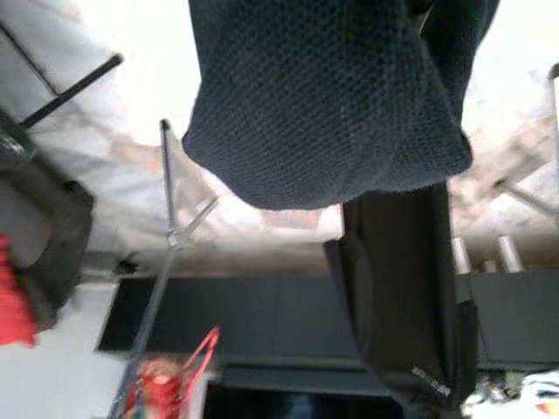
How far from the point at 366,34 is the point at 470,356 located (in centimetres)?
87.6

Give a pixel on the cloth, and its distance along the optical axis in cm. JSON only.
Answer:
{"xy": [323, 106], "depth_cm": 8.3}

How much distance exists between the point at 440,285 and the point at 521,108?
23.12 inches

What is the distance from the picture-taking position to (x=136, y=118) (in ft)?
3.48

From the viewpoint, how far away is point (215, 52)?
85 mm

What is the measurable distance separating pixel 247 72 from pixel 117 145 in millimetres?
1224

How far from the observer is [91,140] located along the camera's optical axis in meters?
1.15

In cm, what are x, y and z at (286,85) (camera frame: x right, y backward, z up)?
(0.2, -8.2, 3.1)

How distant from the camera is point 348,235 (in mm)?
710

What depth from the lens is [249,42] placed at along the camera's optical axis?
8.0 centimetres

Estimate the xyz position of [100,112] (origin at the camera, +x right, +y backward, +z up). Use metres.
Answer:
(-0.543, -1.049, 0.316)

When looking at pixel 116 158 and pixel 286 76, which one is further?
pixel 116 158

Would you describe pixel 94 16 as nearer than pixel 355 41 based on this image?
No

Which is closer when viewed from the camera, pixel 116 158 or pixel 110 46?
pixel 110 46

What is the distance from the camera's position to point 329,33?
2.98 inches

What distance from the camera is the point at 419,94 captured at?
0.272 ft

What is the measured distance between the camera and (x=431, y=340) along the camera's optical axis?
0.71m

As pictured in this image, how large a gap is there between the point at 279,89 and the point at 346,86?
1.6cm
